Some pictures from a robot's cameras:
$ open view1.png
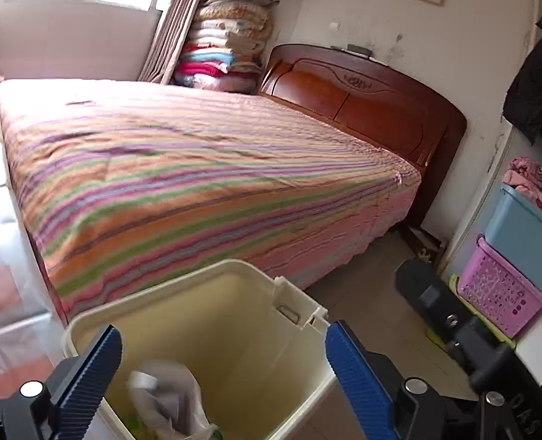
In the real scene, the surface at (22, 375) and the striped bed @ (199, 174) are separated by 42.6 centimeters, point to point.
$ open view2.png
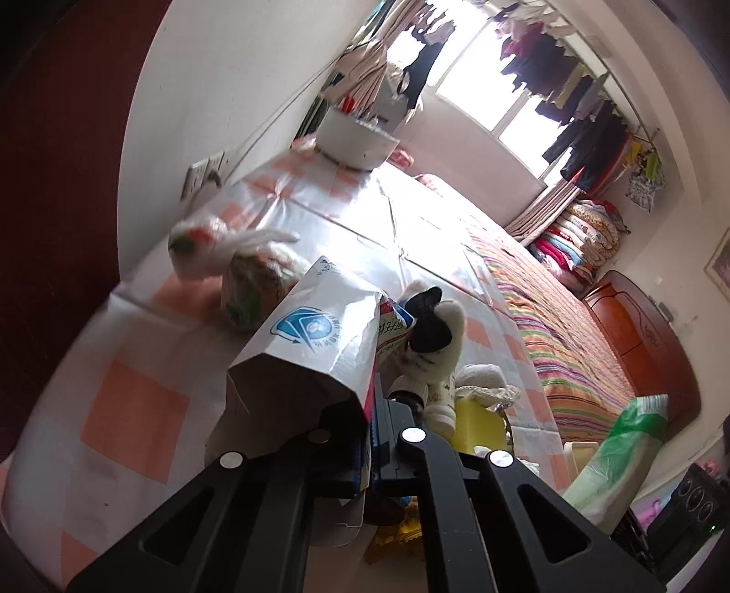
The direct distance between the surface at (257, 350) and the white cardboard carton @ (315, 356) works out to 1.8 centimeters.
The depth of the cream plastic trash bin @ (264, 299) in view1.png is 33.1 centimeters.
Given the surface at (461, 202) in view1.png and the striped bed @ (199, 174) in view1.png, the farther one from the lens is the surface at (461, 202) in view1.png.
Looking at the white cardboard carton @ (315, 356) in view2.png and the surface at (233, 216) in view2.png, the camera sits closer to the white cardboard carton @ (315, 356) in view2.png.
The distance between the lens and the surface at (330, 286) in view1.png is 125.5 centimeters.
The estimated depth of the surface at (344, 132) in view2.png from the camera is 53.8 centimeters.
